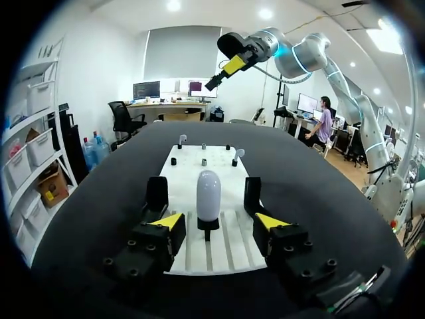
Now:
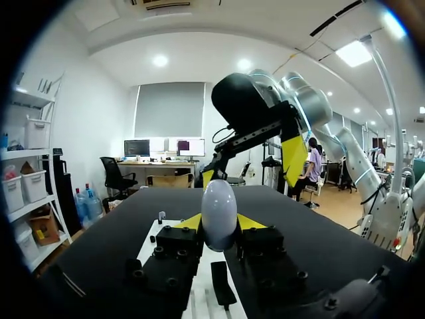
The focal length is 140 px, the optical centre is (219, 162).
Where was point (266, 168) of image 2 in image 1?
[278, 117]
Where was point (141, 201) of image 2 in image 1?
[156, 131]
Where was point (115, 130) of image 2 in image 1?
[123, 75]
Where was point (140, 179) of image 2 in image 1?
[149, 120]
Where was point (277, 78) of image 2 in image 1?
[301, 34]
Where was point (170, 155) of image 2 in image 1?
[181, 95]
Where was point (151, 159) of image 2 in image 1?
[161, 100]
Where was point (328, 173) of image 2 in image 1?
[337, 139]
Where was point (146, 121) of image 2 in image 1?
[156, 64]
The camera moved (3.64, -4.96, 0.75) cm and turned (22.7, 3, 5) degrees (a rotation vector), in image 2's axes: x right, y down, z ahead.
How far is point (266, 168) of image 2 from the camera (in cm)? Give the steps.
Same point in image 1: (278, 117)
Lens distortion: too large to triangulate
Estimated depth: about 289.6 cm
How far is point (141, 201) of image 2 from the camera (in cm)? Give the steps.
Same point in image 1: (156, 131)
Lens distortion: too large to triangulate
Estimated depth: about 46.2 cm
